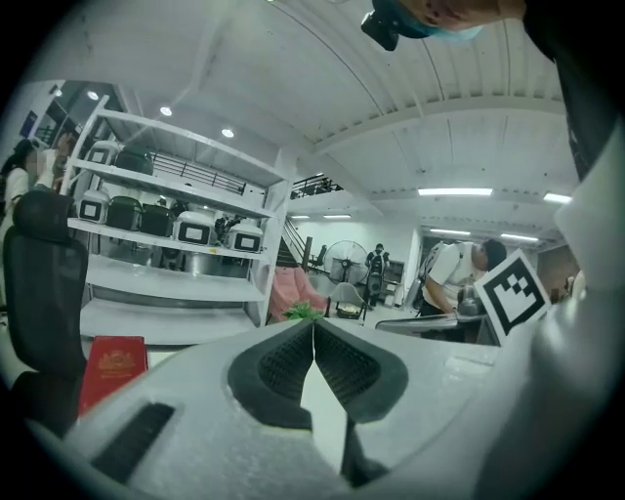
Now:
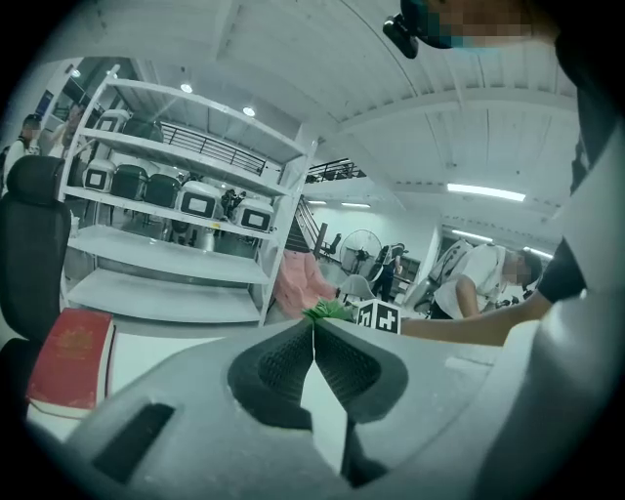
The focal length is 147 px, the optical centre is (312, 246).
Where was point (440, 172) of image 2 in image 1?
[411, 178]
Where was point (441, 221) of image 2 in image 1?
[419, 222]
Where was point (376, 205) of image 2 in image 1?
[356, 215]
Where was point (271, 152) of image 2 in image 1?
[255, 178]
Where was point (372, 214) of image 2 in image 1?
[353, 223]
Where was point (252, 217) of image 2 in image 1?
[244, 240]
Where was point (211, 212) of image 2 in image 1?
[207, 239]
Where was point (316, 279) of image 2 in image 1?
[308, 291]
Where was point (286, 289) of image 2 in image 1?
[281, 304]
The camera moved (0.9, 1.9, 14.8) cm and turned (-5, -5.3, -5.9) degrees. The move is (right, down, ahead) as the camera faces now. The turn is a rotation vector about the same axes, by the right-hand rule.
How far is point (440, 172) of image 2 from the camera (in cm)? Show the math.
In image 1: (411, 178)
Lens distortion: too large to triangulate
Estimated depth ≈ 199.1 cm
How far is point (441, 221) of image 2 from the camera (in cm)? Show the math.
In image 1: (419, 222)
Lens distortion: too large to triangulate
Estimated depth ≈ 368.6 cm
